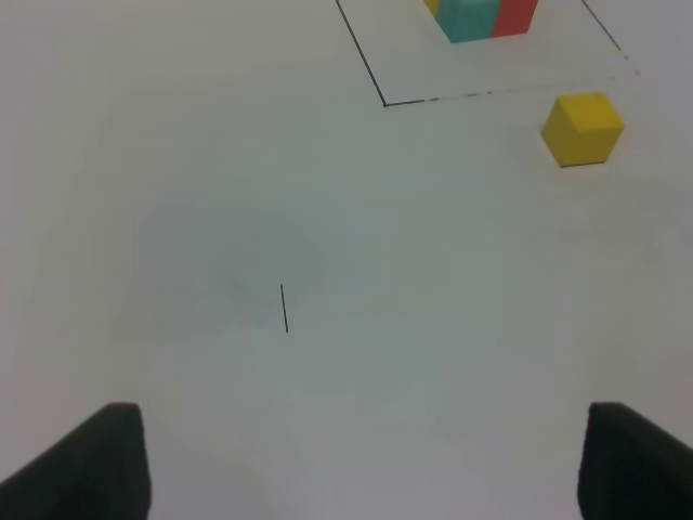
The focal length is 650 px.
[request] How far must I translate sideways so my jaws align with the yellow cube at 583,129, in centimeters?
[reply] 16.7 centimeters right
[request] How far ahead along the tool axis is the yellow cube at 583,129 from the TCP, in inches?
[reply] 14.9 inches
